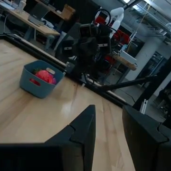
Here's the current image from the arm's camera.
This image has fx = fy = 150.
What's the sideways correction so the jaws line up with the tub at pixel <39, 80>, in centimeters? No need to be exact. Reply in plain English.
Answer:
Compared with the fingertips, the tub at pixel <39, 80> sits off to the side by 16 cm to the left.
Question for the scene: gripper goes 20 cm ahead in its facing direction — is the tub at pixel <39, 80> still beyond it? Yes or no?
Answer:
yes
